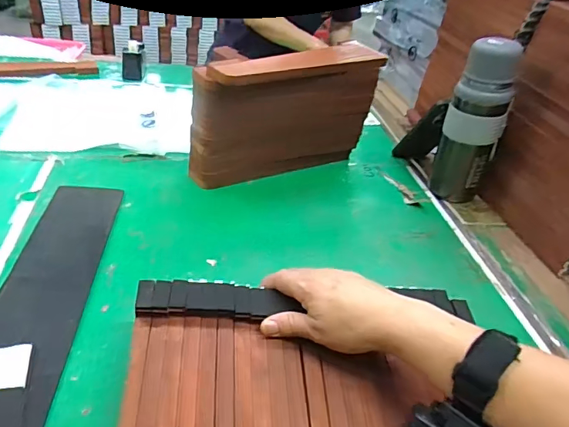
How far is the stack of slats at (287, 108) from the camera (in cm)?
71.6
